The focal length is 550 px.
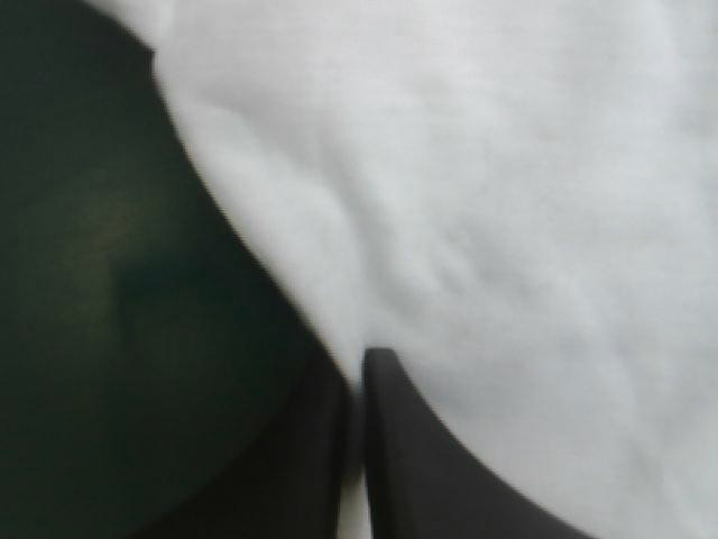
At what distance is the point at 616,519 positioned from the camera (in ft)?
0.437

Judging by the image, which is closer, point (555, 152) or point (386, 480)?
point (386, 480)

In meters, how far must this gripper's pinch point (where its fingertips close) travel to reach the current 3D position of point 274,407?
0.020

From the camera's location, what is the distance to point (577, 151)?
0.109m

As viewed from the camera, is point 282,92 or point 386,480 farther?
point 282,92

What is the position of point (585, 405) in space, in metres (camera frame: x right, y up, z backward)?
(0.051, -0.037, -0.124)

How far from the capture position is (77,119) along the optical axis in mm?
105

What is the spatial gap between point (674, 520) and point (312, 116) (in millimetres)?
128

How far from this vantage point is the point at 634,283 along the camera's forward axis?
0.117 m

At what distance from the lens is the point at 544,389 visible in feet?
0.402

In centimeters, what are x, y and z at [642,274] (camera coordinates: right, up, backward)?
(6.0, -0.7, -11.6)

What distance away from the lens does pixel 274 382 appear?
122 millimetres

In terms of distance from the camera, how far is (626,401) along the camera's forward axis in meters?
0.125

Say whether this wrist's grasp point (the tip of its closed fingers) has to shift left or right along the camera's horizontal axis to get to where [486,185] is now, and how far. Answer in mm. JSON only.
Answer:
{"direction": "right", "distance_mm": 25}

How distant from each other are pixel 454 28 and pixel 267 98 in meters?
0.037

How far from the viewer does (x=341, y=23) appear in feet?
0.331

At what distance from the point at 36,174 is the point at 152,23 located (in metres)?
0.037

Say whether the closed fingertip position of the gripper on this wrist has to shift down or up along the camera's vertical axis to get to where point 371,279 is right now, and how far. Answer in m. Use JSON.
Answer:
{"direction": "up", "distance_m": 0.024}

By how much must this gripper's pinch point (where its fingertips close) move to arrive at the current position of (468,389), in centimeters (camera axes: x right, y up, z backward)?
(2.3, -0.1, -0.1)

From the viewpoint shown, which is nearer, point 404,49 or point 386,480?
point 386,480

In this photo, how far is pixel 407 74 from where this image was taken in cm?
10.4

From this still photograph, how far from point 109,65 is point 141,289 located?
0.144 ft

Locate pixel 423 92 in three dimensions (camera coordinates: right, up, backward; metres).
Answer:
(0.013, 0.028, -0.105)

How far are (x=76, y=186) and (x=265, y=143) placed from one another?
38 millimetres
